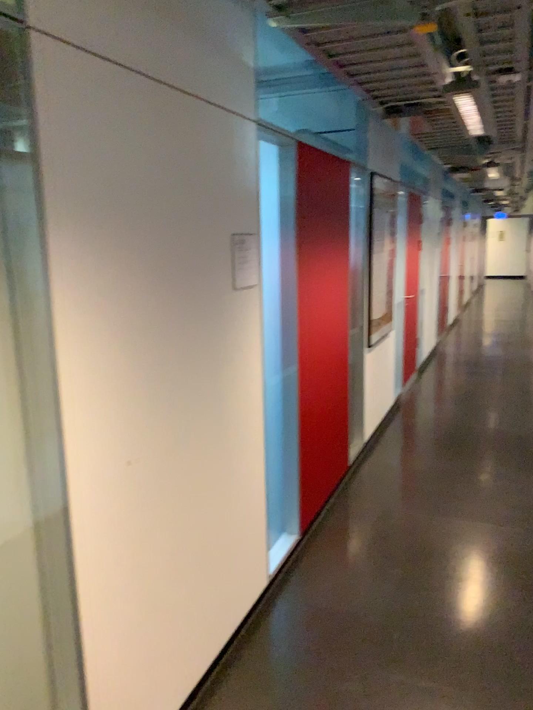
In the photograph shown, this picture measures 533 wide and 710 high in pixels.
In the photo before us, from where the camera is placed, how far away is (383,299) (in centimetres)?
482

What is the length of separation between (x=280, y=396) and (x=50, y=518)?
1.47m

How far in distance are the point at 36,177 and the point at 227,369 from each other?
1.10 meters

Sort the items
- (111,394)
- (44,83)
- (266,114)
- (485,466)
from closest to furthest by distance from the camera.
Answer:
(44,83) → (111,394) → (266,114) → (485,466)

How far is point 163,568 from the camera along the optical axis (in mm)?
1887

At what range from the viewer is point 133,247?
65.1 inches

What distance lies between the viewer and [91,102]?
1454 millimetres

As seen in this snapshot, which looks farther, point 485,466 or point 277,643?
point 485,466

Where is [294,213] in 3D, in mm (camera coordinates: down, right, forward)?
(-652, 141, 2867)

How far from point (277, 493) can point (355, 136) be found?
2658 mm

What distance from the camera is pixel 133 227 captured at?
5.40ft

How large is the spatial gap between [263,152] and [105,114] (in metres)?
1.12

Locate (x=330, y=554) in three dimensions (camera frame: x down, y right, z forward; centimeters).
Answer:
(111, 35, 315)

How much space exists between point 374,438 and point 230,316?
2.97 m

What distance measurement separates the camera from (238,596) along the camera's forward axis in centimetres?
246

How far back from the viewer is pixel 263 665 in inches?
91.9

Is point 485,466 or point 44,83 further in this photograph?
point 485,466

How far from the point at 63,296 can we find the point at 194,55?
0.99 metres

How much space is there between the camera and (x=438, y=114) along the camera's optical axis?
3.12 m

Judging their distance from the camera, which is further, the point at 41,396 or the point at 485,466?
the point at 485,466

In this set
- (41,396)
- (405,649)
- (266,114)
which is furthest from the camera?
(266,114)

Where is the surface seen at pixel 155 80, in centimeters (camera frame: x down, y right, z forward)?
(-77, -32, 170)

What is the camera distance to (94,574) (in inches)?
61.9
